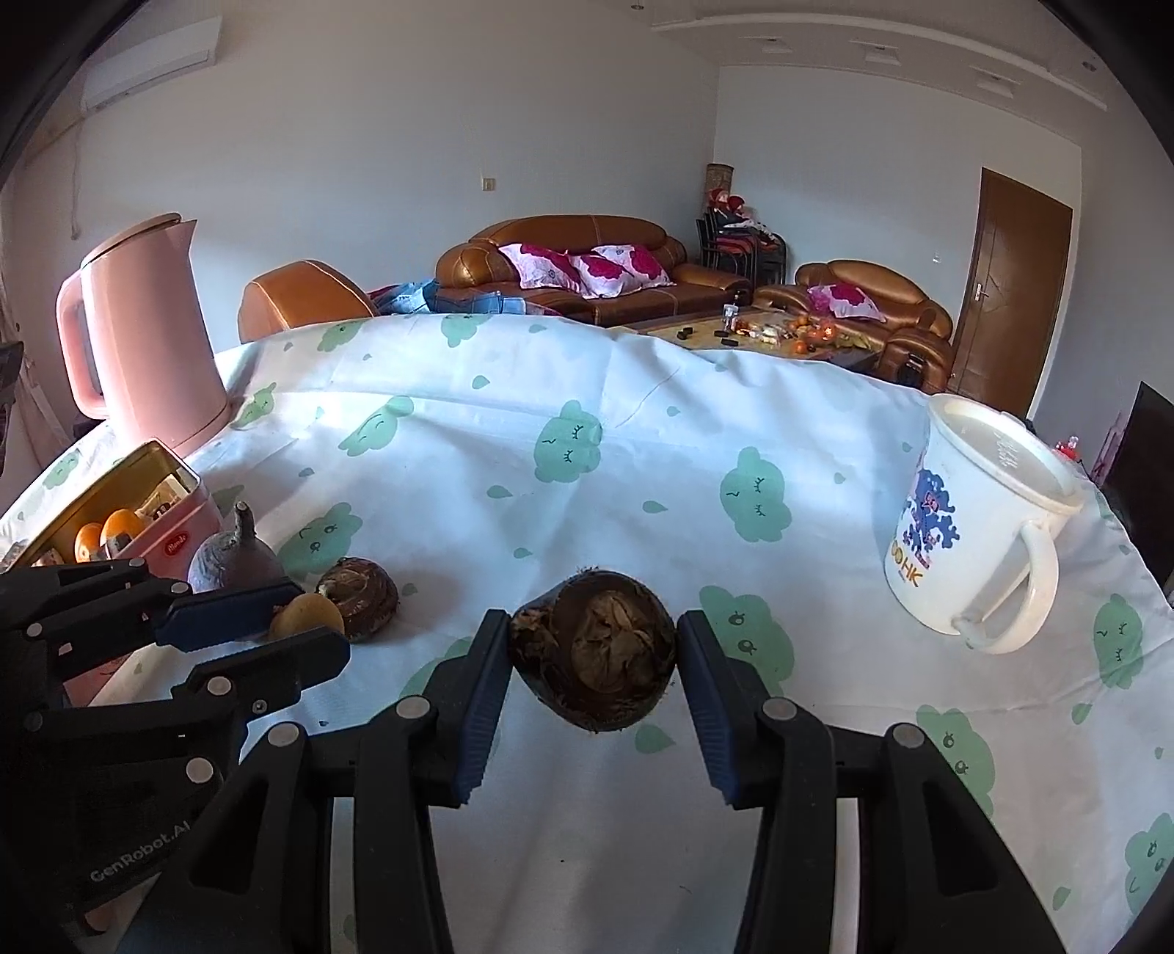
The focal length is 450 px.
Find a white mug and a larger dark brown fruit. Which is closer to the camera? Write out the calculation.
White mug: at (947, 581), depth ≈ 16.0 cm
Larger dark brown fruit: at (593, 647), depth ≈ 10.5 cm
Depths: 10.5 < 16.0
Closer: larger dark brown fruit
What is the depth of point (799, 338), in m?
1.636
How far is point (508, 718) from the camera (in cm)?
14.7
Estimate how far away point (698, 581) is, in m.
0.203
